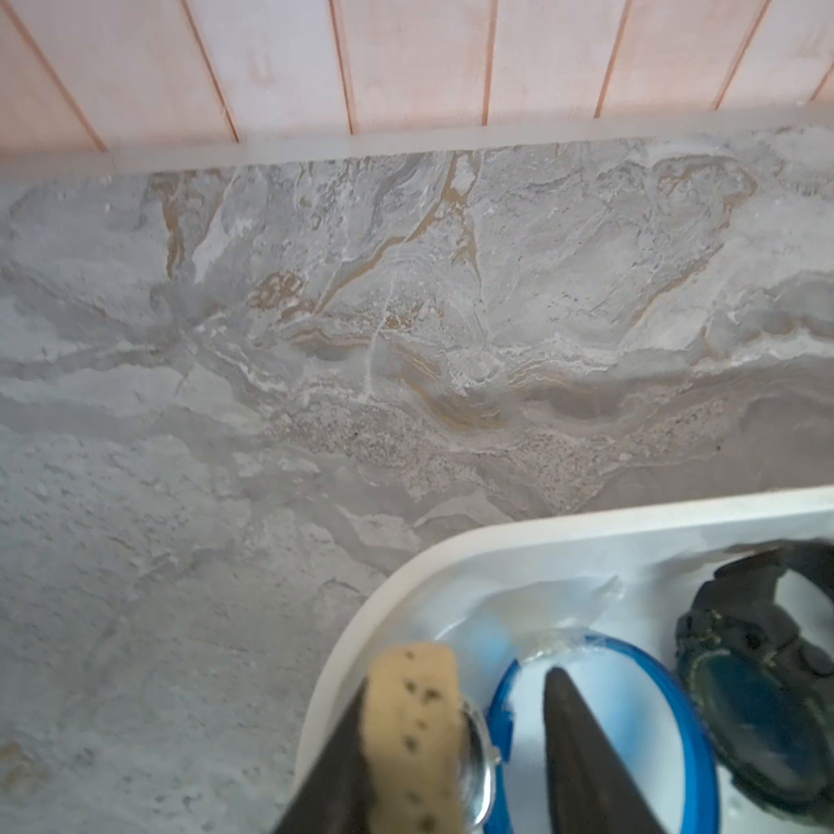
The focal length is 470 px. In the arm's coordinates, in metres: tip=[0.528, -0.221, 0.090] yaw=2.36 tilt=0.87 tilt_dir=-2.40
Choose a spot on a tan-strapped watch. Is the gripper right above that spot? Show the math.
Tan-strapped watch: at (411, 721)
Where the gripper would land: (467, 690)
Gap right in the image: about -0.010 m
Gap up in the image: about -0.003 m
Image right, in the arm's axes = (cos(yaw), sin(yaw)) = (cos(2.36), sin(2.36)) = (-0.710, 0.704)
Image up, in the arm's axes = (-sin(yaw), cos(yaw)) = (-0.704, -0.710)
Move = gap right * image right + gap up * image up = -0.010 * (-0.710, 0.704) + (-0.003) * (-0.704, -0.710) = (0.009, -0.005) m
Target = tip + move = (0.528, -0.221) + (0.009, -0.005) = (0.537, -0.226) m
Length of the move = sqrt(0.009^2 + (-0.005)^2) = 0.010 m
Lined up (within 0.02 m)? 0.010 < 0.02, so yes
